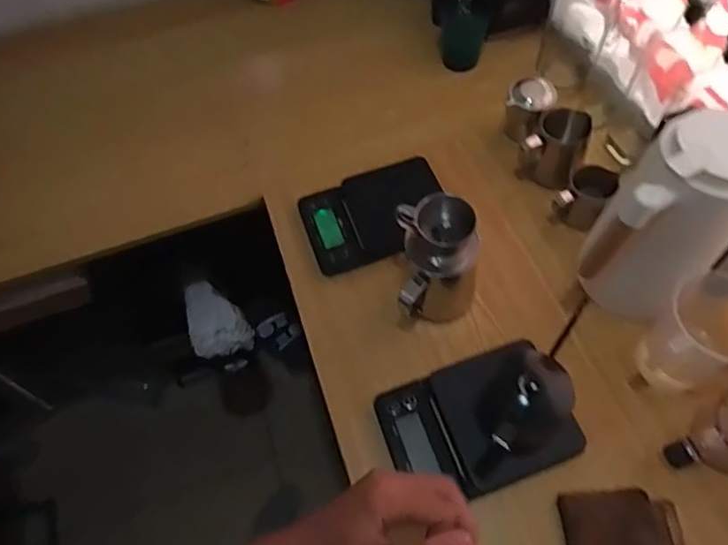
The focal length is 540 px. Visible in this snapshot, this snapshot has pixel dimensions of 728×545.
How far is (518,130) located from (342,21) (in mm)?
438

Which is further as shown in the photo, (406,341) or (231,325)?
(231,325)

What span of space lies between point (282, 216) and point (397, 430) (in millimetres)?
322

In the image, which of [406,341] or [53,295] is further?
[53,295]

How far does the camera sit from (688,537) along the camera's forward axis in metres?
0.568

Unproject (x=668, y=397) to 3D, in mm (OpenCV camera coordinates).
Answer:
(338, 137, 616)

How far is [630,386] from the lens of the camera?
2.031ft

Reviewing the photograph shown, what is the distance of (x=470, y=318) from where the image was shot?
0.669 m

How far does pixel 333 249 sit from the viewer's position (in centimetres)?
70.6

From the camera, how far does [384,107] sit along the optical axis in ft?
2.856

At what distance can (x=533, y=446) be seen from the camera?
1.784ft

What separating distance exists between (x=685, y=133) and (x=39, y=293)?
83.6cm

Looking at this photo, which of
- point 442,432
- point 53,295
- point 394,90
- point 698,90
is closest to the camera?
point 442,432

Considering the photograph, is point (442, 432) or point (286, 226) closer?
point (442, 432)

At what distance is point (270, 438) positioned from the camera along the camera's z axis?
155.6 cm

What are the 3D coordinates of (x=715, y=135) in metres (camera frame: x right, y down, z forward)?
(0.314, -0.123, 0.469)

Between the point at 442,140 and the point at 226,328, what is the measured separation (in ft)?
1.623

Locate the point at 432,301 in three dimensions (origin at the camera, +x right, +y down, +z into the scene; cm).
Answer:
(8.3, 3.3, 65.7)

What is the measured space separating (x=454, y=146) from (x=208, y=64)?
500 mm

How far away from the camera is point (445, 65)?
868mm

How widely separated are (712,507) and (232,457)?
1.239 meters

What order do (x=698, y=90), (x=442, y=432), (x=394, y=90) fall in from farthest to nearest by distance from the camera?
(x=394, y=90), (x=698, y=90), (x=442, y=432)

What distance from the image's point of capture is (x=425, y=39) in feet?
3.047
